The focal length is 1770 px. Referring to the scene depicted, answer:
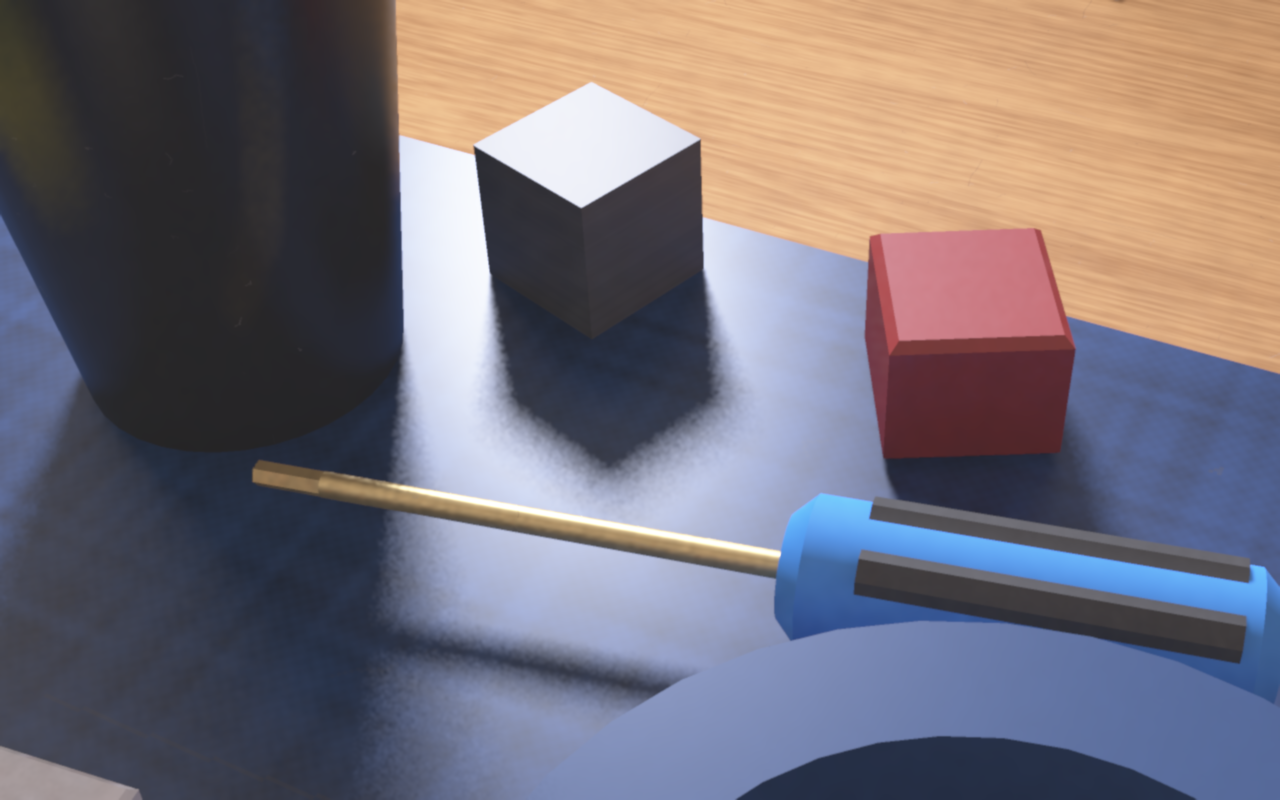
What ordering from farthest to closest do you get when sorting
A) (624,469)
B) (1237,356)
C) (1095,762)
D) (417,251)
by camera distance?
(1237,356) > (417,251) > (624,469) > (1095,762)

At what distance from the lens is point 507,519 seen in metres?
0.231

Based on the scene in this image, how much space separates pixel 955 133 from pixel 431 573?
129.5 cm

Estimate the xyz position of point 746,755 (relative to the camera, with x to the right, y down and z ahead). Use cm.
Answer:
(1.1, 3.7, 18.5)

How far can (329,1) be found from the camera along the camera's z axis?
0.219 metres

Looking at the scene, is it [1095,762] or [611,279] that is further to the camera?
[611,279]

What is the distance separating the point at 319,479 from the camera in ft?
0.780

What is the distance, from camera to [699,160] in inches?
10.84

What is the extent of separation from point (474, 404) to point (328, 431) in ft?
0.072

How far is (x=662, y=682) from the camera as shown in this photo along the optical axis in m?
0.224

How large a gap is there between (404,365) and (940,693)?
4.51 inches

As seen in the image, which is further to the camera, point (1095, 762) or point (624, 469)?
point (624, 469)

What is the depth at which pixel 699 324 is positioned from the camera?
279 mm

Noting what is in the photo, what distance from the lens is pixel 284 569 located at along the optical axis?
0.795ft

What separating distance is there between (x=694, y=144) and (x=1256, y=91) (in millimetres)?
1355

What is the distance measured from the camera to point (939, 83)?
1538mm

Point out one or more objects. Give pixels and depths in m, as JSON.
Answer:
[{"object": "block", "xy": [966, 344], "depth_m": 0.239}]

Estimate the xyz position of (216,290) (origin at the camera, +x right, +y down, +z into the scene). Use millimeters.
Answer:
(-57, -15, 238)
